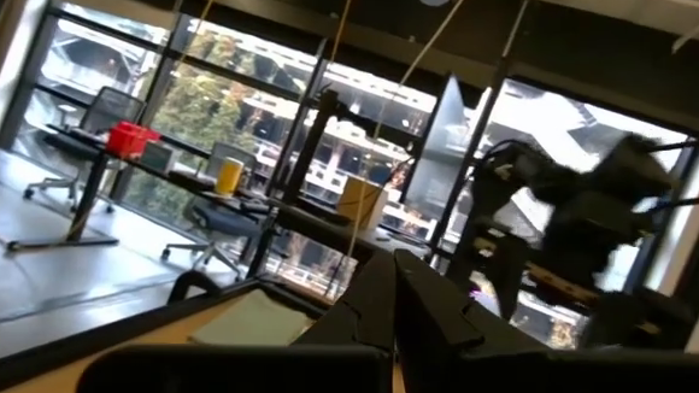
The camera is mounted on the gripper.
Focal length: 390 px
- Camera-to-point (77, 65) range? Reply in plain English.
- 4.0 metres or so.
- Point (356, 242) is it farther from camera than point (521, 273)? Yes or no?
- yes
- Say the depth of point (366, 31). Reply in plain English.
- The camera is 3.2 metres from point (366, 31).
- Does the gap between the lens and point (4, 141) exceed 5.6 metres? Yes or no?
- no
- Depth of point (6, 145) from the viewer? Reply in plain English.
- The camera is 4.1 metres from point (6, 145).
